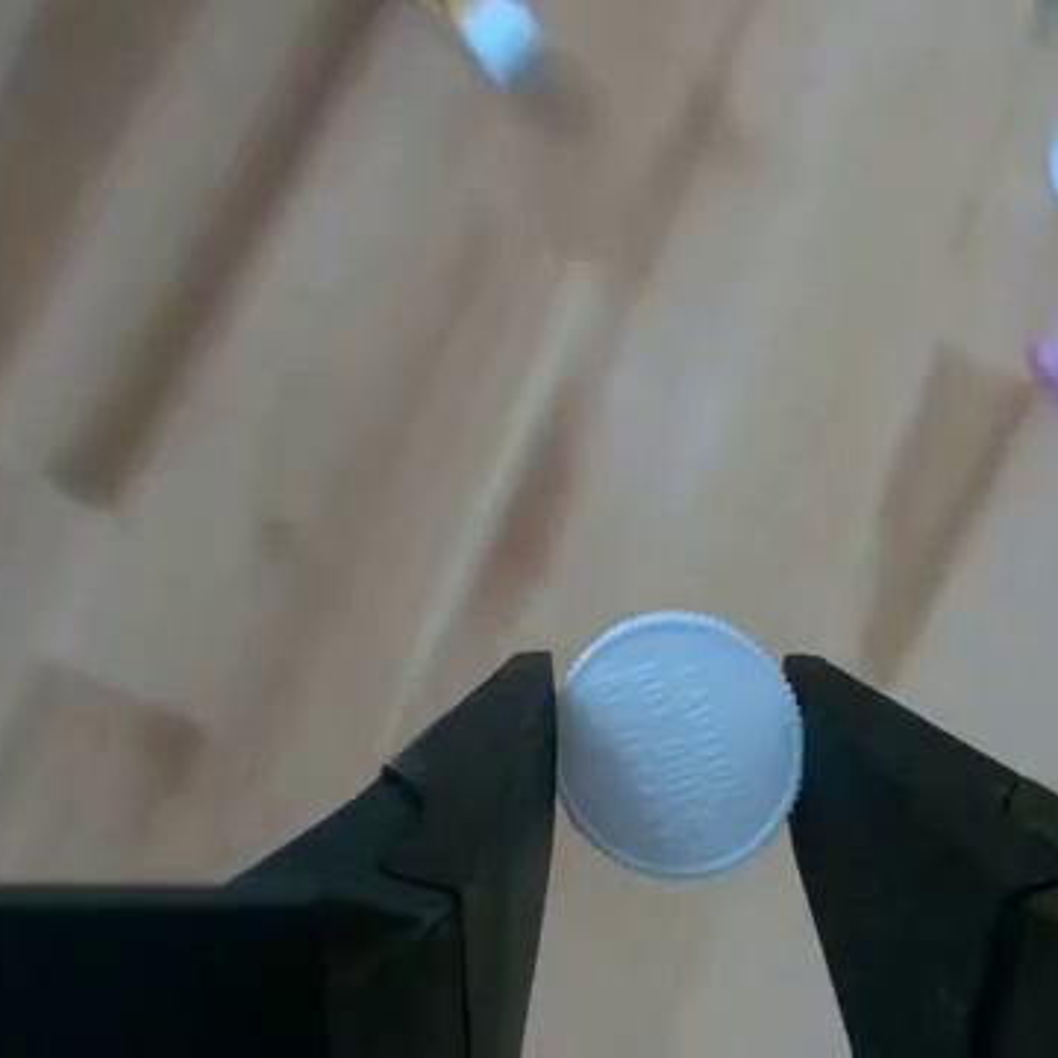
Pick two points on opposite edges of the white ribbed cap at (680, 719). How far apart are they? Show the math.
Actual size ≈ 2.6 cm
Opposite edges: (680, 612), (680, 877)
Size in the image = 877 - 612 = 265 px
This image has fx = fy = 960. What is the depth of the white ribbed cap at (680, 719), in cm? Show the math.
Depth = focal length · actual size / size in the image = 960 · 2.6 / 265 = 9.4 cm
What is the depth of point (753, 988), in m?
0.24
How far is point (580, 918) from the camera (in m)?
0.24
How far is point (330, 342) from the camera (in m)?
0.25
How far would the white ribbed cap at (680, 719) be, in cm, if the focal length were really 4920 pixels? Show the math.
Depth = focal length · actual size / size in the image = 4920 · 2.6 / 265 = 48.3 cm
